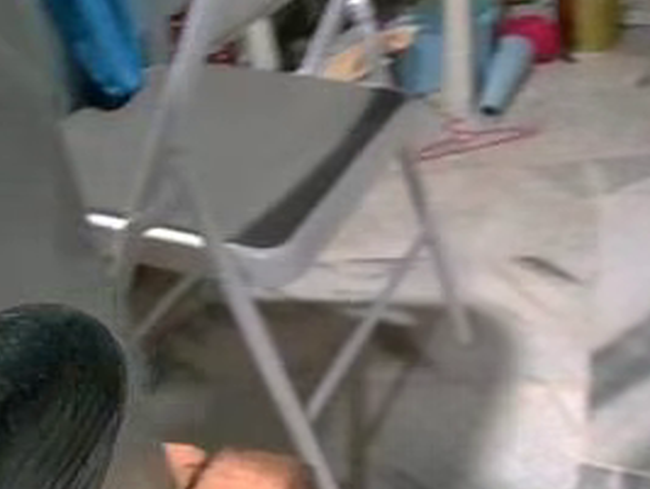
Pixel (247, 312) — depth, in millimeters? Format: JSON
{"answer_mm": 917}

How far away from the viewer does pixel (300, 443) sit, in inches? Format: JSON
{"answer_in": 38.7}

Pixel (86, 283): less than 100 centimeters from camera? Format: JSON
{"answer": true}

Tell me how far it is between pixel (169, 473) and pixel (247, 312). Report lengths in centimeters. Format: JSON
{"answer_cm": 16.2}

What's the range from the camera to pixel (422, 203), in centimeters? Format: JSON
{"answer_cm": 125.0}

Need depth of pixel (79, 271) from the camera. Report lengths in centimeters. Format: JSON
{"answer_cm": 75.7}

